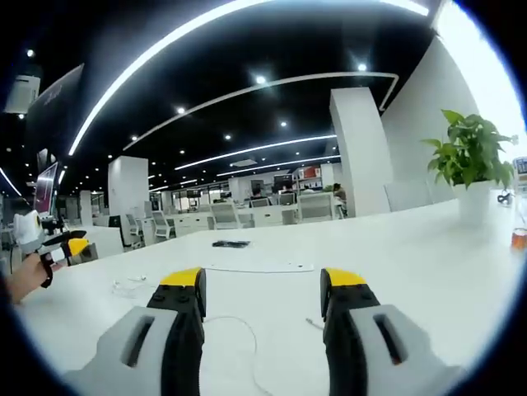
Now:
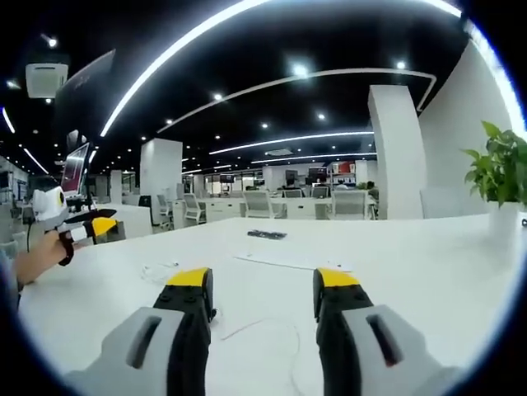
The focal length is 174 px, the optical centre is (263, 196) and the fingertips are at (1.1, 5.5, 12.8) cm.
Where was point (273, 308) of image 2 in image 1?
[236, 311]
